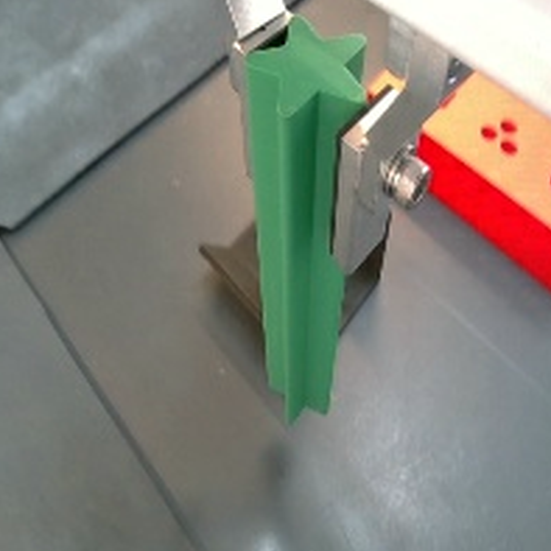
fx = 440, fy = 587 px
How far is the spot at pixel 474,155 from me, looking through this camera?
About 15.1 inches.
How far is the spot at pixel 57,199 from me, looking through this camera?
About 18.2 inches.
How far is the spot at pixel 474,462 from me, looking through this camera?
About 12.7 inches.
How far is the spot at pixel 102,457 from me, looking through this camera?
About 12.5 inches.
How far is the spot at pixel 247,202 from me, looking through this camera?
About 17.4 inches.
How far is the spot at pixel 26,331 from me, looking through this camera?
About 14.4 inches.
